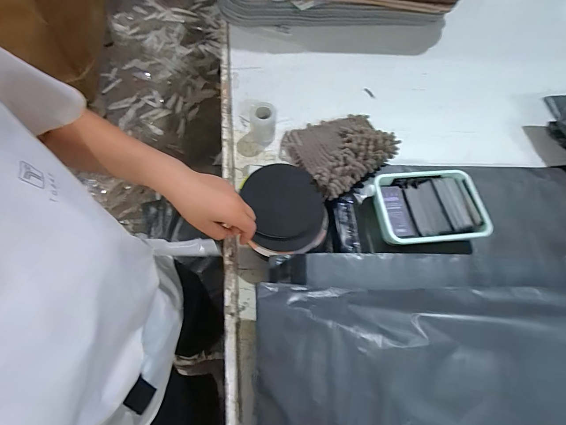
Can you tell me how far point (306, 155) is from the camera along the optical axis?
577mm

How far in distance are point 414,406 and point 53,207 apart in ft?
1.286

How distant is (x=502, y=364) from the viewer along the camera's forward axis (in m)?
0.344

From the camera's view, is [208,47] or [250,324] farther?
[208,47]

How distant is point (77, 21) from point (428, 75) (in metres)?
1.737

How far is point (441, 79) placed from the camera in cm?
69.7

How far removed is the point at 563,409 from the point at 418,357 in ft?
0.502

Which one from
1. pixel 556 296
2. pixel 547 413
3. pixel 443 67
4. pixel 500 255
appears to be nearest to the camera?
pixel 547 413

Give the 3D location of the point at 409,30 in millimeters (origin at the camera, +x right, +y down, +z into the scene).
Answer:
(330, -474, 780)

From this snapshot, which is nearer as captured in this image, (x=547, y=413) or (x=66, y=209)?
(x=66, y=209)

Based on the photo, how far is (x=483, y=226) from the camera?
0.480 m

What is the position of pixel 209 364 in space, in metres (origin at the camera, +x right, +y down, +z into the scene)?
(-0.259, 0.533, 1.049)

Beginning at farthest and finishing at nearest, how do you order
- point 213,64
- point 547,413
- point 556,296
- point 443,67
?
point 213,64 > point 443,67 > point 556,296 > point 547,413

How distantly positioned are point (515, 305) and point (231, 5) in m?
0.813

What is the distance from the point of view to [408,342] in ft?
1.171

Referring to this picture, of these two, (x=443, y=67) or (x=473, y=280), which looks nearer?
(x=473, y=280)

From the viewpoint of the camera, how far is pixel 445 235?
47.0 cm

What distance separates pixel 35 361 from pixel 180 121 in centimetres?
151.5

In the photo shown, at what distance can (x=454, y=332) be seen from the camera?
0.365 meters

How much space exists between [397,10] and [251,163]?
55.1 cm

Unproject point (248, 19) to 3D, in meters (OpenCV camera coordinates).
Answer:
(-0.084, -0.473, 0.732)

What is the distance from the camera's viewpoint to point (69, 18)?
4.950ft

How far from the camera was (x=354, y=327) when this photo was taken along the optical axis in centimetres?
37.1
